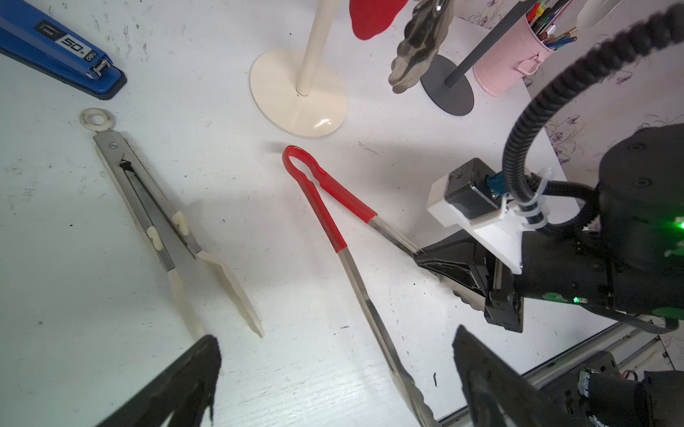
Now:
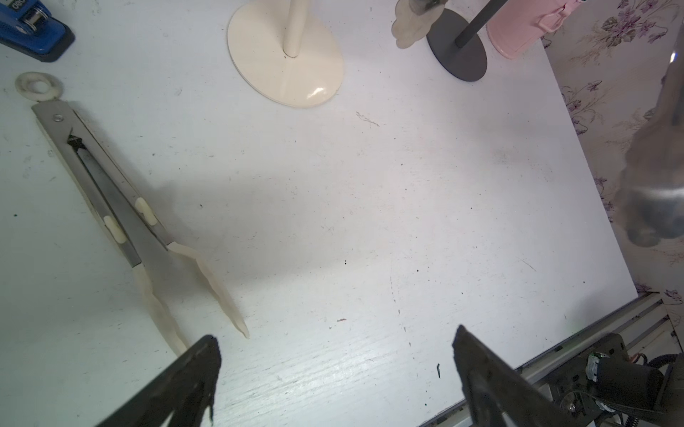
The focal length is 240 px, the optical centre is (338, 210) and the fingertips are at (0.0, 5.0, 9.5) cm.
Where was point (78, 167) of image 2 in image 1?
[127, 186]
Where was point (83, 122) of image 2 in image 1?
[132, 149]
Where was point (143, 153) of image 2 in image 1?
[177, 174]
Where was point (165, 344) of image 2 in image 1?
[190, 342]
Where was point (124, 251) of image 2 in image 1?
[161, 257]
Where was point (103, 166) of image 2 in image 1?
[146, 185]
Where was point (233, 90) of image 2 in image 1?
[253, 123]
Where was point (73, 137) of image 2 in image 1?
[123, 161]
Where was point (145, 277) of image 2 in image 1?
[178, 279]
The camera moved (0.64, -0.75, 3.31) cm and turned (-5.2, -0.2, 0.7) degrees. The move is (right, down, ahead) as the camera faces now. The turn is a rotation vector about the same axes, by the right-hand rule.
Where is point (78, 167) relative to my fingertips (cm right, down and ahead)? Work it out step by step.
In image 1: (127, 186)
Lens distortion: small
Corrected for the turn = (127, 186) rotated by (5.2, 0.2, -0.7) degrees = (125, 166)
Shift in x = 125 - 78 = 47 px
Pixels from centre = 125 - 338 = -213 px
Depth = (focal length · move right - pixels from centre · move ahead) / shift = (240 · 0.64 - (-213) · 3.31) / 47 = (153.6 - (-705.03)) / 47 = 858.63 / 47 = 18.3 cm
Right of the camera ≈ -19.8 cm
Down from the camera ≈ -3.1 cm
From the fingertips = (right, down, depth) - fingertips = (-19.8, -3.1, 18.3) - (0.0, 5.0, 9.5) = (-19.8, -8.1, 8.8) cm
Between the fingers? no
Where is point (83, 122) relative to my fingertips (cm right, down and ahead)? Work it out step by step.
In image 1: (132, 149)
Lens distortion: small
Corrected for the turn = (132, 149) rotated by (5.2, 0.2, -0.7) degrees = (127, 128)
Shift in x = 127 - 83 = 44 px
Pixels from centre = 127 - 338 = -211 px
Depth = (focal length · move right - pixels from centre · move ahead) / shift = (240 · 0.64 - (-211) · 3.31) / 44 = (153.6 - (-698.41)) / 44 = 852.01 / 44 = 19.4 cm
Right of the camera ≈ -20.7 cm
Down from the camera ≈ -6.7 cm
From the fingertips = (right, down, depth) - fingertips = (-20.7, -6.7, 19.4) - (0.0, 5.0, 9.5) = (-20.7, -11.7, 9.9) cm
Between the fingers? no
